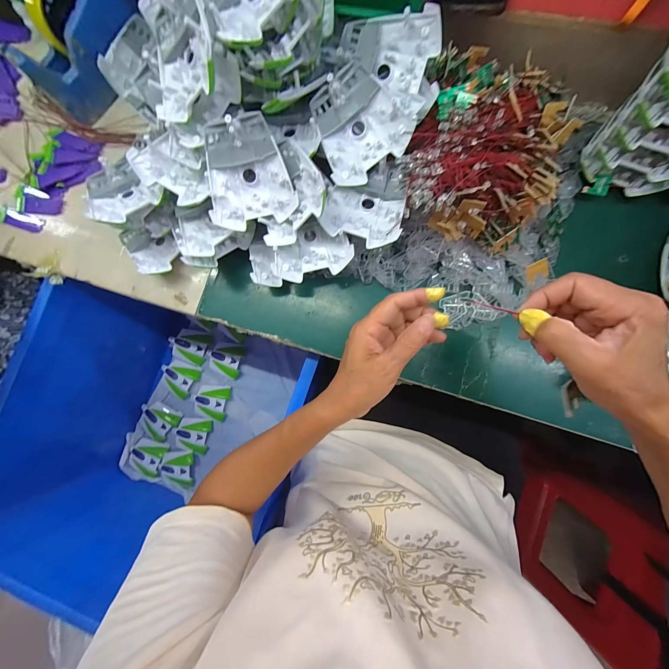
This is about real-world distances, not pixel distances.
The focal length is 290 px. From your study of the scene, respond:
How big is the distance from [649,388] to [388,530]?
0.862 ft

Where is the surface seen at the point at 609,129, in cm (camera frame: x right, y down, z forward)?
(32.0, -23.9, 33.6)

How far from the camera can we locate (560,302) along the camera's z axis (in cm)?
21.2

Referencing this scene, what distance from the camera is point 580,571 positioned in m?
0.943

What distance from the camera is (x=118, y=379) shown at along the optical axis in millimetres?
701

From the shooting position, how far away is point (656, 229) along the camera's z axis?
1.208 feet

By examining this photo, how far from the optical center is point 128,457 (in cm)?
77.5

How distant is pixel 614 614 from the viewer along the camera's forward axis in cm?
59.1

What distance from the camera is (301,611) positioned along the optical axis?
0.670ft

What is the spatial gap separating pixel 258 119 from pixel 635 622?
41.30 inches

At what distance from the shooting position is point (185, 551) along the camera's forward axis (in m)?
0.262

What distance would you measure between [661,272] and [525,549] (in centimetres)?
83.7

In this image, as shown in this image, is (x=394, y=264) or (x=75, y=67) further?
(x=75, y=67)

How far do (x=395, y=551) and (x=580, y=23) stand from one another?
595 millimetres

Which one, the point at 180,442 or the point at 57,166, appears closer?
the point at 57,166

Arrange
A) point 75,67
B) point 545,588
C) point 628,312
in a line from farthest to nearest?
point 545,588 > point 75,67 > point 628,312

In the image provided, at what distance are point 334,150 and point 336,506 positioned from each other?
0.429 metres

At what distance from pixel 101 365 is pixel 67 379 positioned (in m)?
0.071

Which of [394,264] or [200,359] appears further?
[200,359]

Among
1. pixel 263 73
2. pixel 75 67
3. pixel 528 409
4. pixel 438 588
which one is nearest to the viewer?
pixel 438 588

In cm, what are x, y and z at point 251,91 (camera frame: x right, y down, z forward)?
(-10.0, -29.1, 34.6)

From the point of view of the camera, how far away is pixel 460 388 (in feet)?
1.215

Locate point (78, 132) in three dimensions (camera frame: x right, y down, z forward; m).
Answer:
(-0.415, -0.327, 0.467)
